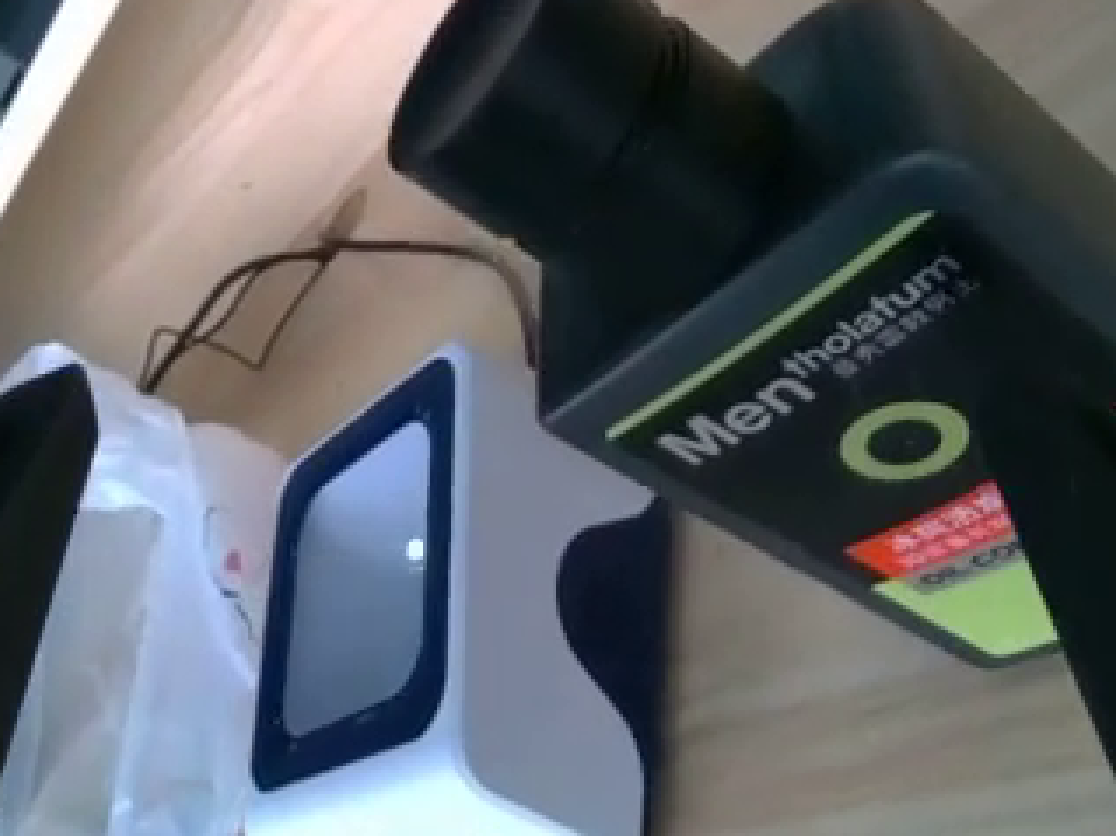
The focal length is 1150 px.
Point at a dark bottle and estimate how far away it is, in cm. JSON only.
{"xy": [834, 239], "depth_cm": 12.5}
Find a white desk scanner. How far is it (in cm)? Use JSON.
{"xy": [470, 568], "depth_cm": 23.3}
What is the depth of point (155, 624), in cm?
43.5
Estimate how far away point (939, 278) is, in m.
0.128
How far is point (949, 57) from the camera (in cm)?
13.1
